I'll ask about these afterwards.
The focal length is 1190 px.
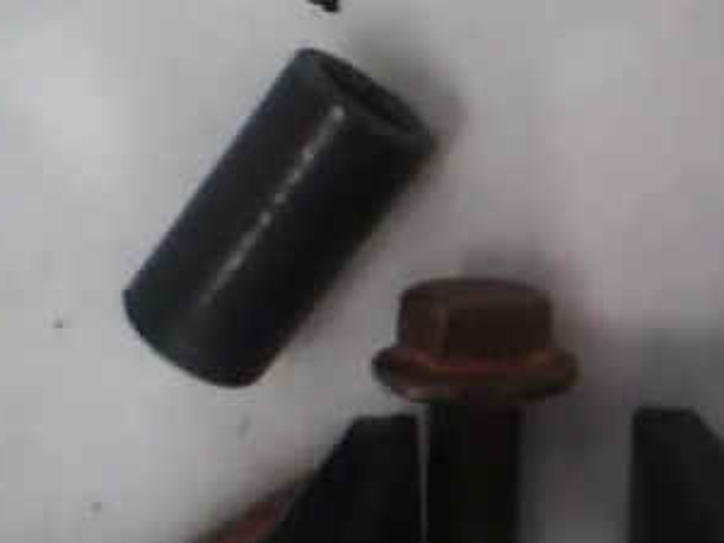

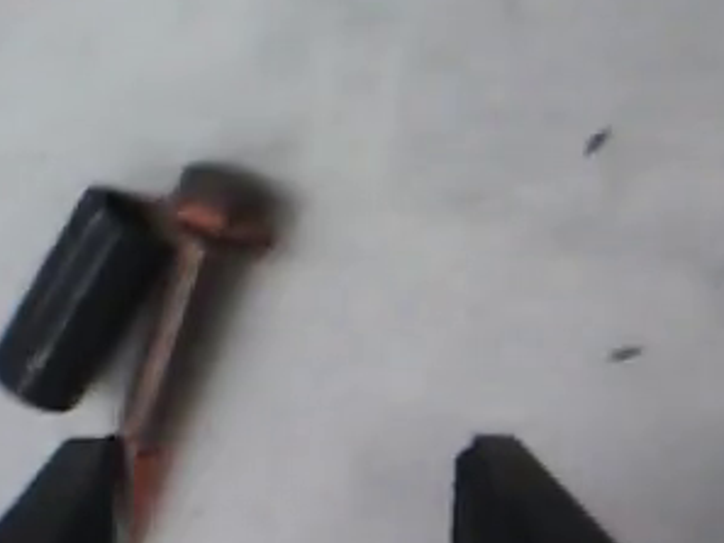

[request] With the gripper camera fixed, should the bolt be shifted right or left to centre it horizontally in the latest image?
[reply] right
